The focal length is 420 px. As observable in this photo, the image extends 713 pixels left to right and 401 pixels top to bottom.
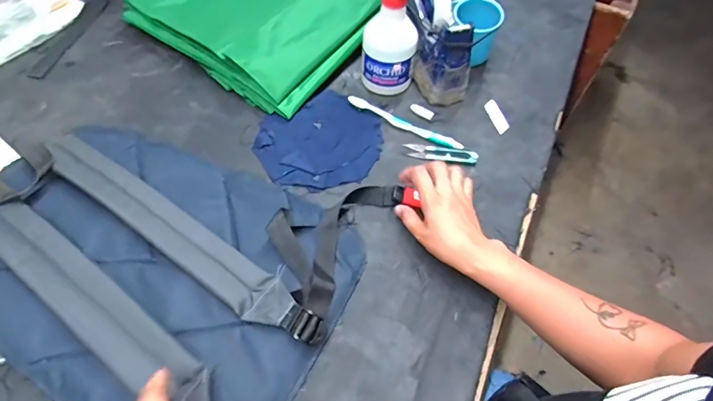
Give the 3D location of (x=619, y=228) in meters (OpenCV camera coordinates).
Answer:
(0.922, 0.099, 1.463)

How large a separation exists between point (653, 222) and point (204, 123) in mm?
1554

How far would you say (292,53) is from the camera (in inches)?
23.93

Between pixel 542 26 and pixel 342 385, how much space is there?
71.3 cm

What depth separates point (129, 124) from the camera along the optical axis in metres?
0.601

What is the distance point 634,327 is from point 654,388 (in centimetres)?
17.6

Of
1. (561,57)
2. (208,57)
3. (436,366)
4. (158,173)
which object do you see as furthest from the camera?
(561,57)

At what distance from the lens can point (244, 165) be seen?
0.569 m

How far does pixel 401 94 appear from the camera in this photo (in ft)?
2.141

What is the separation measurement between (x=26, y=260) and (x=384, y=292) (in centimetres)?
37.4

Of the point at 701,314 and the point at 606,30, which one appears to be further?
the point at 701,314

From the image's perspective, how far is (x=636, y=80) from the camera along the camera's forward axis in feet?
6.422

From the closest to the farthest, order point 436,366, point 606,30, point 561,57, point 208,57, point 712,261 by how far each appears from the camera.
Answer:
point 436,366, point 208,57, point 561,57, point 606,30, point 712,261

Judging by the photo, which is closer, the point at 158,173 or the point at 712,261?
the point at 158,173

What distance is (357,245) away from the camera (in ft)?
1.670

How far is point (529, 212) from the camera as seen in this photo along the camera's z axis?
21.35 inches

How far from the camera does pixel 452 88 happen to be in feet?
2.052

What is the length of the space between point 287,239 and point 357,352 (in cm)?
14.5

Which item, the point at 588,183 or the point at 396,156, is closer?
the point at 396,156

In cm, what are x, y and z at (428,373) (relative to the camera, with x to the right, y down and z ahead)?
(7.5, 17.8, 43.3)

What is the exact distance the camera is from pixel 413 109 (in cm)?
63.3

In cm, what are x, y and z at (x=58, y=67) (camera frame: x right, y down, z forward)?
(-47.1, -21.1, 66.6)

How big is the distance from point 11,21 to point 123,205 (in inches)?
17.35
